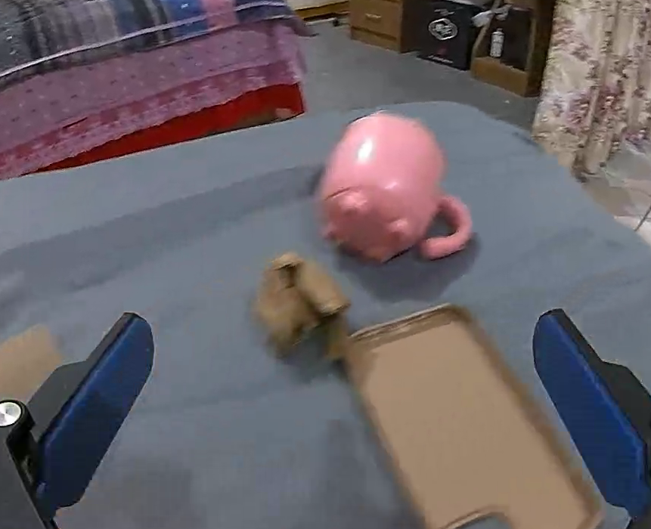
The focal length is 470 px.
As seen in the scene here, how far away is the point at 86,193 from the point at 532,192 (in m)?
0.36

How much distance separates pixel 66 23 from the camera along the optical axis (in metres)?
0.85

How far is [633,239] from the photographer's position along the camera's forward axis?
0.986ft

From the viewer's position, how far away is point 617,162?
4.398 feet

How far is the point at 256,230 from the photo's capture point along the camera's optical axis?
313 mm

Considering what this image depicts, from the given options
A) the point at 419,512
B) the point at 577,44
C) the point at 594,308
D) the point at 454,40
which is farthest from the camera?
the point at 454,40

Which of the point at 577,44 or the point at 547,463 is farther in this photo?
the point at 577,44

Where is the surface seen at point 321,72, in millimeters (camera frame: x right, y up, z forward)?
(-20, 857, 1968)

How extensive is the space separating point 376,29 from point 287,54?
130.0cm

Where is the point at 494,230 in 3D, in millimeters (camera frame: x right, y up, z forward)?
(118, 21, 313)

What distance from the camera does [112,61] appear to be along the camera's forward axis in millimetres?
911

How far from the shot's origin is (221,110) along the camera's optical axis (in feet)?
3.83

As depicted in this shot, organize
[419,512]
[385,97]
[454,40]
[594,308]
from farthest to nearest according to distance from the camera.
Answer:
[454,40]
[385,97]
[594,308]
[419,512]

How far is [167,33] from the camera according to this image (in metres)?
0.96

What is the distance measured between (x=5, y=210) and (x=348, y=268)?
28.4 centimetres

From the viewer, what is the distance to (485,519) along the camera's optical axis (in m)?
0.17

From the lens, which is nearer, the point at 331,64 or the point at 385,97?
the point at 385,97

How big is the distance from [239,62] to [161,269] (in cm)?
98.6

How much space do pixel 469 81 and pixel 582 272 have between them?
186.3cm

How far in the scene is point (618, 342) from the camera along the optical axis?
0.771ft

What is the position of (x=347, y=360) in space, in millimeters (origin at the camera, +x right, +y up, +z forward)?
(11, -49, 236)

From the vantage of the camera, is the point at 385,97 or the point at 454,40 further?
the point at 454,40

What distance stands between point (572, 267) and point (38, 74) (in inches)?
40.93
